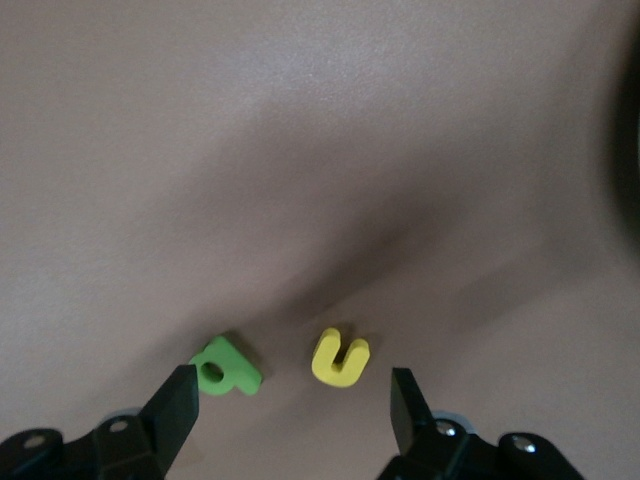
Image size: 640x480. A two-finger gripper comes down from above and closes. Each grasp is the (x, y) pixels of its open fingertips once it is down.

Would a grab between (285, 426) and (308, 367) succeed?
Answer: No

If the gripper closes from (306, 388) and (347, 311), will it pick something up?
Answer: Yes

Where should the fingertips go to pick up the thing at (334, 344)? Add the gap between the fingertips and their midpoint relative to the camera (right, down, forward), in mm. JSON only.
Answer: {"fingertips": [[293, 338], [383, 373]], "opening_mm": 46, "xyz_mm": [8, 54, 184]}

